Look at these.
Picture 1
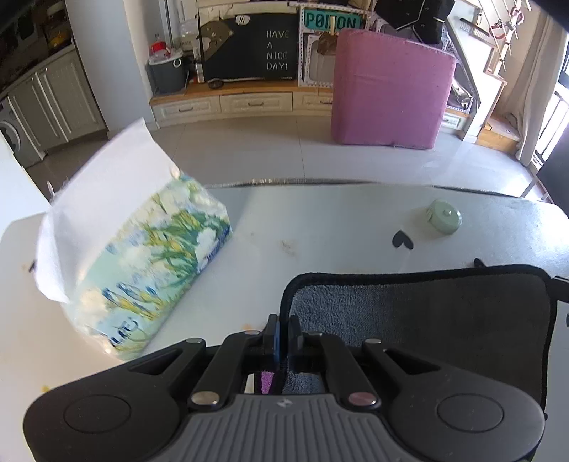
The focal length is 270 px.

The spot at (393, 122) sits 1393 mm from the camera.
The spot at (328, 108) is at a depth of 1594 mm.
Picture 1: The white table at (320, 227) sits 294 mm from the camera.
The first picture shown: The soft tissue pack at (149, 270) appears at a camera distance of 195 mm.
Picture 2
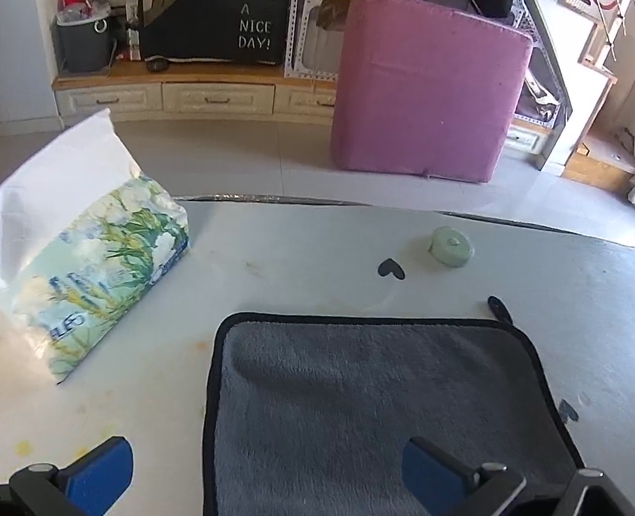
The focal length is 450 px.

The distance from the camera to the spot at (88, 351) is 308 mm.
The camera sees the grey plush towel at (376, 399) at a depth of 326 mm.
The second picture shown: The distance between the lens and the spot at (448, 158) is 1857 mm.
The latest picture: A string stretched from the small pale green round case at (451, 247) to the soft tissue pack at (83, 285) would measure 354 mm.
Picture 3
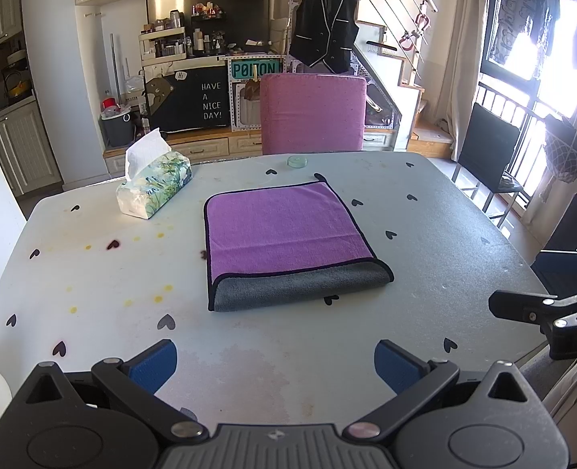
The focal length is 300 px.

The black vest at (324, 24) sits 1677 mm from the camera.
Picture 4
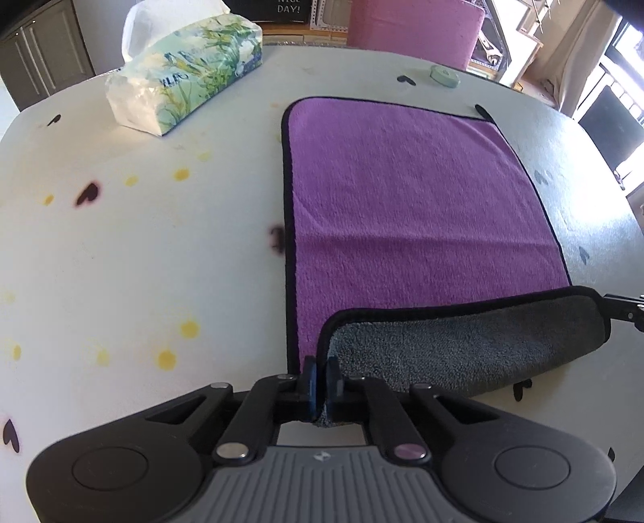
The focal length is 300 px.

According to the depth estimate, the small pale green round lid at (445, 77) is 329 mm from the camera.
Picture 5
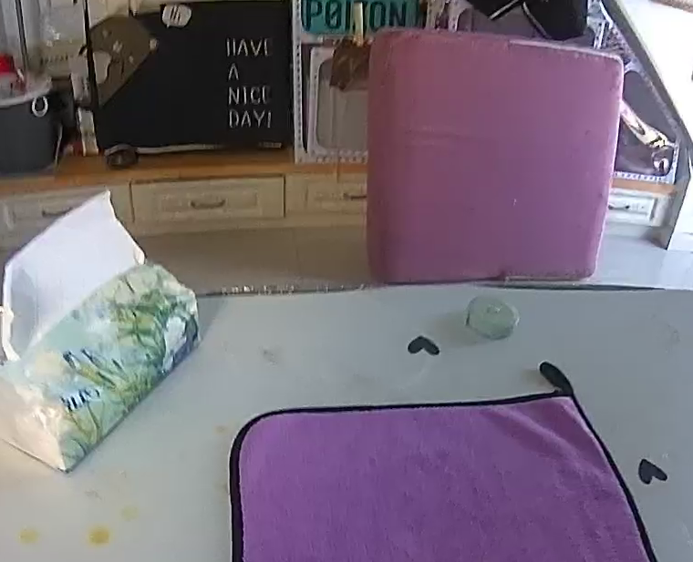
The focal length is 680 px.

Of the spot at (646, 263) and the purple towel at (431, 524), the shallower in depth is the purple towel at (431, 524).
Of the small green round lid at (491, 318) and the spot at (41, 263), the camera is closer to the spot at (41, 263).
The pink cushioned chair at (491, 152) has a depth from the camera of 1903 mm.
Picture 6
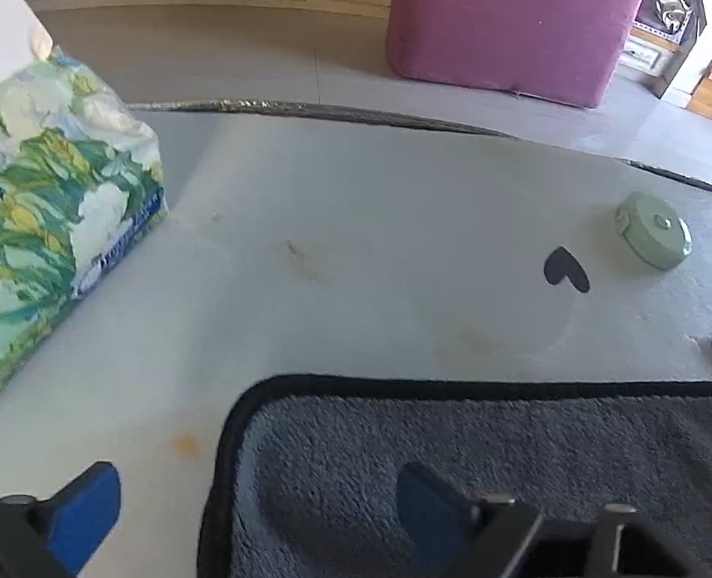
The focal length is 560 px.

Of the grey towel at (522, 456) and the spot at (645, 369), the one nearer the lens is the grey towel at (522, 456).
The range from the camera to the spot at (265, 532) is 162 mm.
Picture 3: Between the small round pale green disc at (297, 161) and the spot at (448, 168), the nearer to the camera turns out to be the small round pale green disc at (297, 161).
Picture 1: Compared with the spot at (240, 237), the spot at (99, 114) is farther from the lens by 1145 mm.
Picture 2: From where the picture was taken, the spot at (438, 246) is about 459 mm away.
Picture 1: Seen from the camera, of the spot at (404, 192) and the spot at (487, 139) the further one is the spot at (487, 139).
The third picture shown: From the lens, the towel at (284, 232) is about 565 mm away.
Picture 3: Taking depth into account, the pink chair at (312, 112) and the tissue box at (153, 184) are 1630 mm apart.
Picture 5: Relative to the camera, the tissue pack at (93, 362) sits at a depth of 455 mm.
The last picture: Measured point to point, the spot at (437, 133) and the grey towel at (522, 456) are 183 mm apart.
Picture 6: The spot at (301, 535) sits 165 mm from the camera.
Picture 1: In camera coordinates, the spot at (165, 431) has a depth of 45 mm.
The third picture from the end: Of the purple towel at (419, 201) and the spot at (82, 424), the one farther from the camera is the purple towel at (419, 201).
